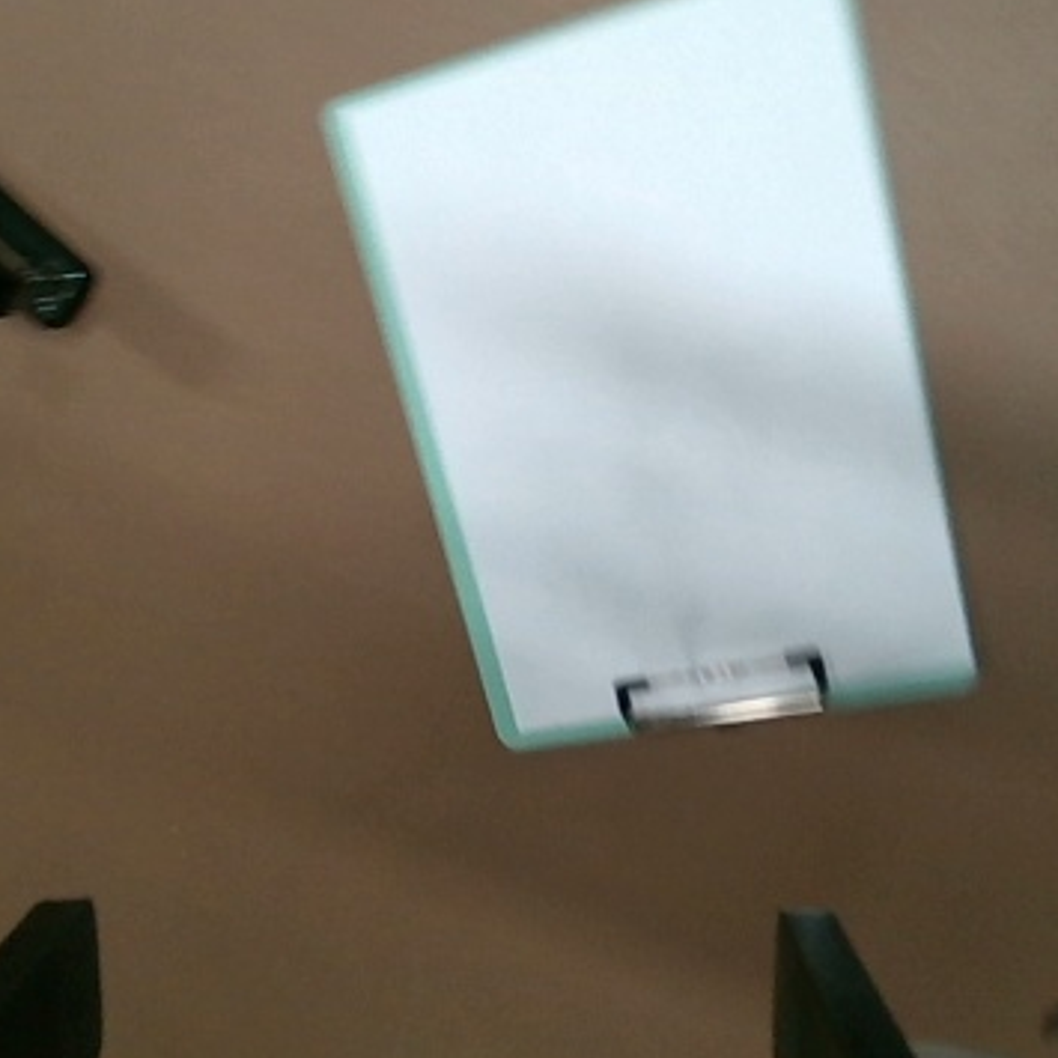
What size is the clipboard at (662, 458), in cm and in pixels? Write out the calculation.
Real size ≈ 31.0 cm
Opposite edges: (581, 17), (711, 721)
Apparent size = √((711 - 581)² + (721 - 17)²) = 716 px
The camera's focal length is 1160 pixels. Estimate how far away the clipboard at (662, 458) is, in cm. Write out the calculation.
Depth = focal length × real size / apparent size = 1160 × 31.0 / 716 = 50.2 cm
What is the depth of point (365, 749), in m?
0.58
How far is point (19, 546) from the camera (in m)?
0.61
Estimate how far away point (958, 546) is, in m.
0.49
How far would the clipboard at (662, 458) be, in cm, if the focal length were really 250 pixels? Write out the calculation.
Depth = focal length × real size / apparent size = 250 × 31.0 / 716 = 10.8 cm
